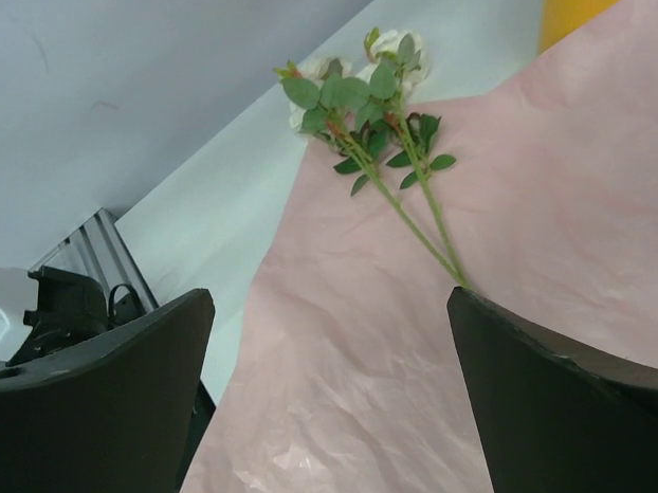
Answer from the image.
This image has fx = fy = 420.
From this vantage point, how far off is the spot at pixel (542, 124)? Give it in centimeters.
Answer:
42.6cm
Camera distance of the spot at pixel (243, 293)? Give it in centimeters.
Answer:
46.8cm
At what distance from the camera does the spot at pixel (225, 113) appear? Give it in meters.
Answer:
0.689m
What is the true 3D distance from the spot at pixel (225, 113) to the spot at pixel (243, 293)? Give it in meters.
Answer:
0.360m
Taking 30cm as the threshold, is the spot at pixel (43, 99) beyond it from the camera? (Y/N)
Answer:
Y
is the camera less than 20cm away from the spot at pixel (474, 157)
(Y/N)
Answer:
N
